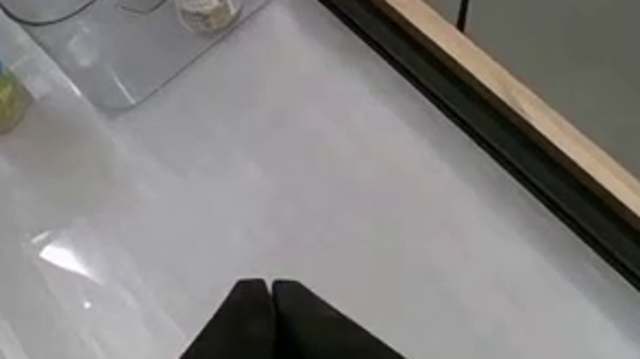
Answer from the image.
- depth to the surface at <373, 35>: 0.430m
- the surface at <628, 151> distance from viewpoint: 1.346m
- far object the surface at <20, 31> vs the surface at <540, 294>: the surface at <20, 31>
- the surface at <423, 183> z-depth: 0.399m
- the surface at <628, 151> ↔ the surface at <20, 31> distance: 1.153m
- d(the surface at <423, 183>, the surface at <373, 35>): 0.096m
